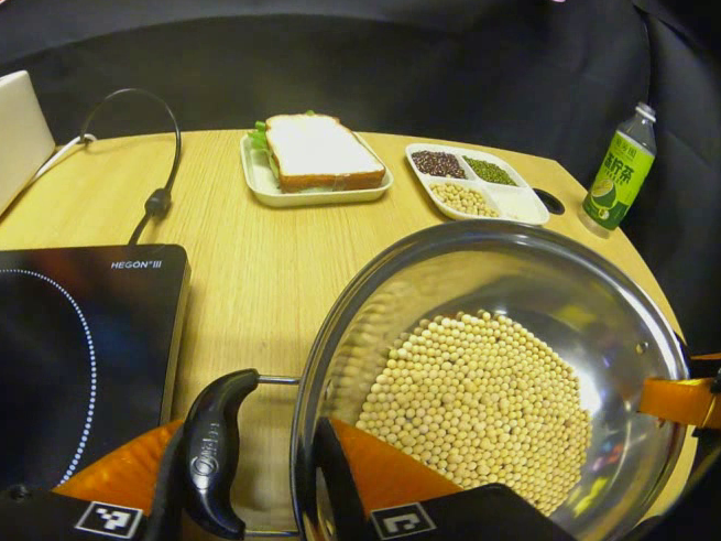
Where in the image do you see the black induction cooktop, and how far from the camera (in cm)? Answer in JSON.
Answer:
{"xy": [7, 369], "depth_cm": 10.4}

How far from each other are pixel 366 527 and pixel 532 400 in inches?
6.87

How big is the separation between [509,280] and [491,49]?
504 millimetres

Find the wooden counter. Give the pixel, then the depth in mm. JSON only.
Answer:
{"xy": [249, 248], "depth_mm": 267}

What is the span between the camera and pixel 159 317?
157mm

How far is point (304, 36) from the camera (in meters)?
0.394

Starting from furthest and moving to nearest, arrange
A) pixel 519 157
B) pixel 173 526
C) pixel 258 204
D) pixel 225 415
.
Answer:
1. pixel 519 157
2. pixel 258 204
3. pixel 225 415
4. pixel 173 526

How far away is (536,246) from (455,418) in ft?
0.427

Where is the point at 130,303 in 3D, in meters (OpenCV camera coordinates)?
(-0.121, 0.020, 0.157)

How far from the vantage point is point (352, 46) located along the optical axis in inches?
16.64

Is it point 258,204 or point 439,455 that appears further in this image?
point 258,204

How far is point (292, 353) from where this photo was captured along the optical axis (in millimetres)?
211

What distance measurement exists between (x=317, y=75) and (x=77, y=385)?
1.695 feet

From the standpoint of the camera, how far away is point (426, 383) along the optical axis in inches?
7.61

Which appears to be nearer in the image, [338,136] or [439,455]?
[439,455]

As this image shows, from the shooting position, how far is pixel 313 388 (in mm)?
127

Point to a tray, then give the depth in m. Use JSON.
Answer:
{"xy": [260, 180], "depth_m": 0.325}

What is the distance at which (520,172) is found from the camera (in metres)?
0.444

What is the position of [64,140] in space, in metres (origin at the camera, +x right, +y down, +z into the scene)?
(-0.456, -0.251, 0.380)

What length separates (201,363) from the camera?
191 millimetres
